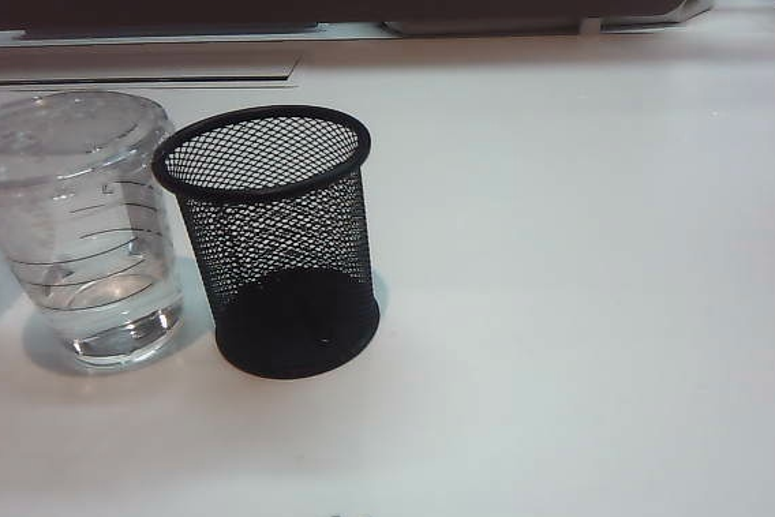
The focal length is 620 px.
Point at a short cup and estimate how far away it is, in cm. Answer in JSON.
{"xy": [81, 224], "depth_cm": 24.5}
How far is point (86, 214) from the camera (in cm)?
24.3
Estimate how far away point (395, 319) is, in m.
0.320
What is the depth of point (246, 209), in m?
0.239
